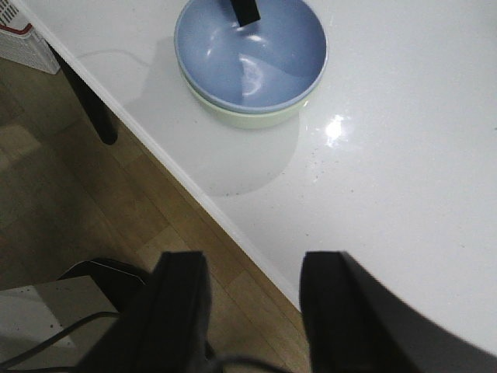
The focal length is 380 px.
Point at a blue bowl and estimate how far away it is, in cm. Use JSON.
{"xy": [258, 67], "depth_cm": 39.1}
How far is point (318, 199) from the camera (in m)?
0.357
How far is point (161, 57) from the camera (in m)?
0.420
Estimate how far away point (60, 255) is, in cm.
110.7
